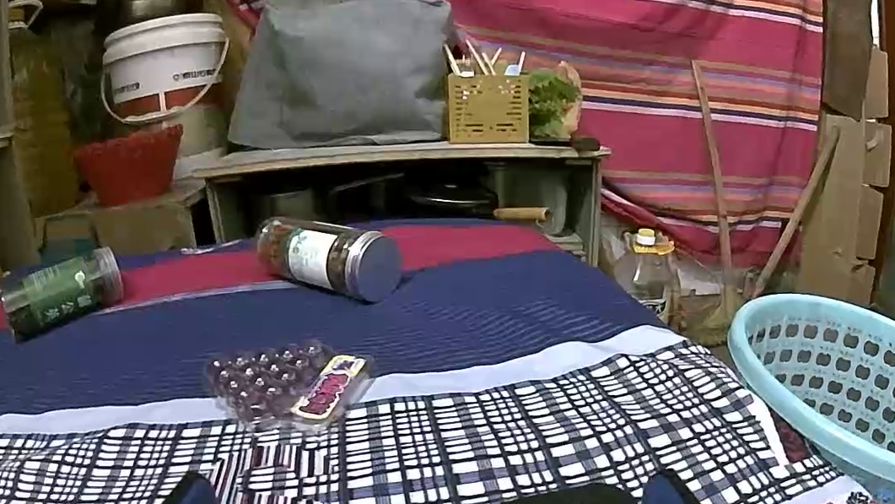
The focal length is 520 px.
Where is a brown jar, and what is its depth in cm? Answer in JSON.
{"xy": [342, 260], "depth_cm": 41.8}
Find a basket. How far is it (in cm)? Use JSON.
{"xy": [126, 169], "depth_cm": 81.8}
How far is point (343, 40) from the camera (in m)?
0.884
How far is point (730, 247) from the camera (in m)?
1.408
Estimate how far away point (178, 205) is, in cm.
78.6
